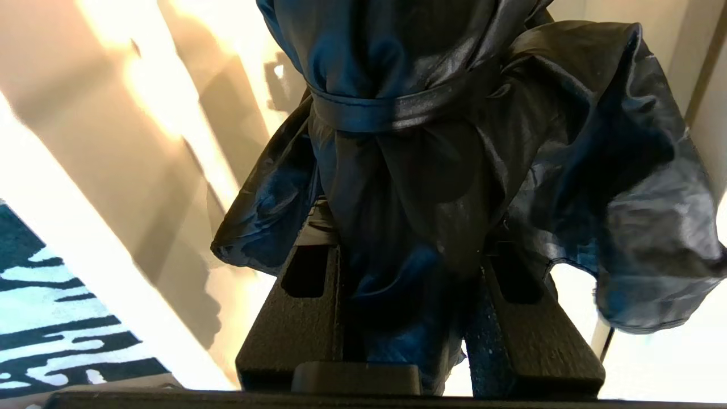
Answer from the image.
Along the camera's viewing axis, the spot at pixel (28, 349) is 30.7 inches out.
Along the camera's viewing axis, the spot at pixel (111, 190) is 4.5 inches out.
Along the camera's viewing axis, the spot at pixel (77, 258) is 4.4 inches out.
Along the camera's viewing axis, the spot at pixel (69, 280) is 26.7 inches out.
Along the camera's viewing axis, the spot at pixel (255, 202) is 5.3 inches out.
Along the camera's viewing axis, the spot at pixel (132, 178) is 4.8 inches out.
